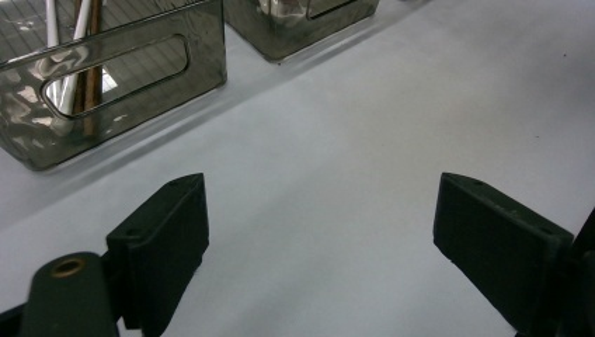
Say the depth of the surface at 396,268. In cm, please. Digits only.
19.5
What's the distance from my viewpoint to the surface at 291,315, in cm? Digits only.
17.3
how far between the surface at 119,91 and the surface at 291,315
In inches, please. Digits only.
8.0
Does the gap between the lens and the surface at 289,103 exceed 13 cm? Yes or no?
Yes.
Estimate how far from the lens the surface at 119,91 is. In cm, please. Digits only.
23.1
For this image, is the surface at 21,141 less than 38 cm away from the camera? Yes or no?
Yes.
